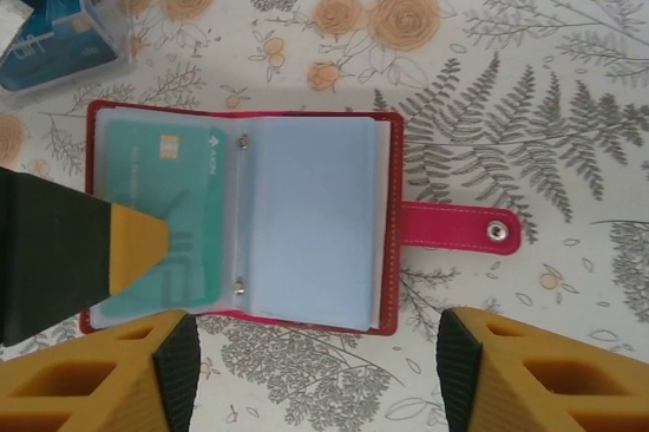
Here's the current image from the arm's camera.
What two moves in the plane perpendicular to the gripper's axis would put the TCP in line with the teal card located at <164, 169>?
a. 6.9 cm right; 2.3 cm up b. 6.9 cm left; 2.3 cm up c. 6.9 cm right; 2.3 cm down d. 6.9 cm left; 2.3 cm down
d
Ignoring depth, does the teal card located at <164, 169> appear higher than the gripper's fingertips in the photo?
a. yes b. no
a
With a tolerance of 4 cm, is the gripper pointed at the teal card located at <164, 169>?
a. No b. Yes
a
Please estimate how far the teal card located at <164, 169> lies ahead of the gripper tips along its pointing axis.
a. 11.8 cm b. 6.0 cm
a
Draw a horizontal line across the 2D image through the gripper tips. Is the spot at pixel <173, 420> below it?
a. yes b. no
a
